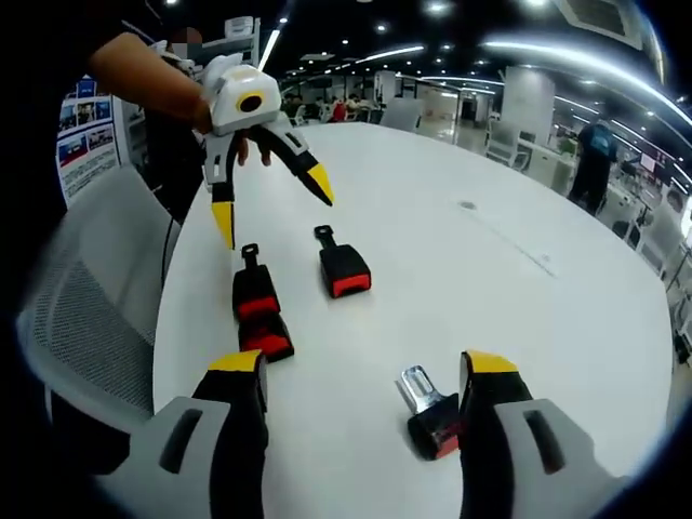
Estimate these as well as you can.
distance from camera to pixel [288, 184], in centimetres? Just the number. 55.9
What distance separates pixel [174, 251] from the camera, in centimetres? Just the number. 33.1
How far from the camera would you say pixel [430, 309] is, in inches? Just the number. 9.5
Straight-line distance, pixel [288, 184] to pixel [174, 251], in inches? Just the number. 13.1
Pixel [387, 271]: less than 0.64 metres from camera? Yes.
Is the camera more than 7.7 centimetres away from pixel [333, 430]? Yes.
